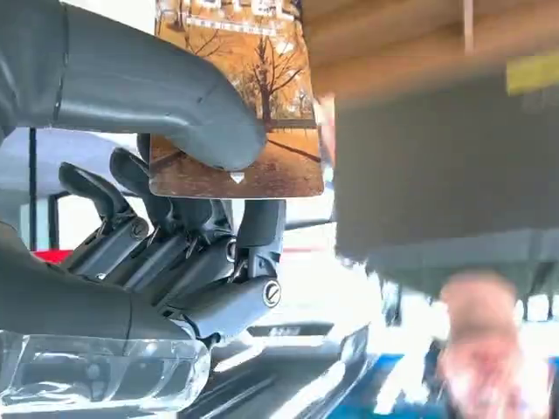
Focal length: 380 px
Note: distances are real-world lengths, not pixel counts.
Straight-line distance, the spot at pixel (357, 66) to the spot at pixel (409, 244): 13.2cm.
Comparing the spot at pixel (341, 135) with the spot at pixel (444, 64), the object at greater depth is the spot at pixel (341, 135).
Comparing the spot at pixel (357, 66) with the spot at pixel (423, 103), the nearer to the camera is the spot at pixel (357, 66).
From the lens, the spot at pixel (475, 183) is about 27.8cm away.
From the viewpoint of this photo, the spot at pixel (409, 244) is 28.0cm away.
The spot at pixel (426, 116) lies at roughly 31.7cm from the camera.
